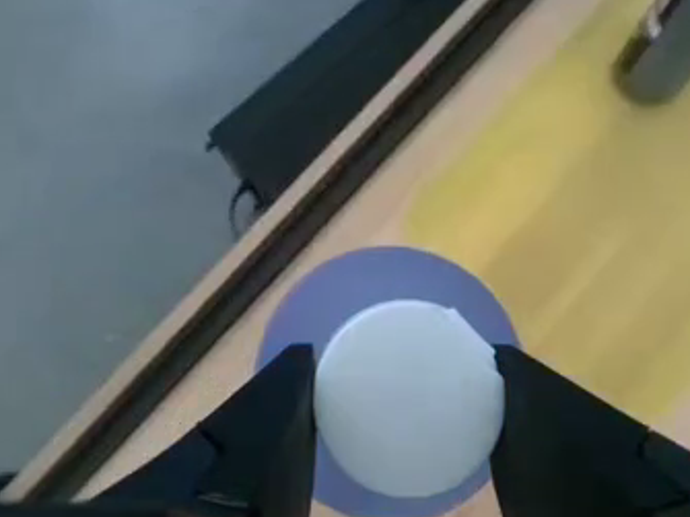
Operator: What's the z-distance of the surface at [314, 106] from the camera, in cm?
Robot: About 87.7 cm
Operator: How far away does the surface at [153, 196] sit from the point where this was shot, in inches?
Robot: About 54.7 in
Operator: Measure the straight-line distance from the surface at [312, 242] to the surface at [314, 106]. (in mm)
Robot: About 460 mm
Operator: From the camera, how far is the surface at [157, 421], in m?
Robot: About 0.440 m
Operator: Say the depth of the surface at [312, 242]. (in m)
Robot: About 0.459 m
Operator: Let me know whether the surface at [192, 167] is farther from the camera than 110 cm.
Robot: Yep
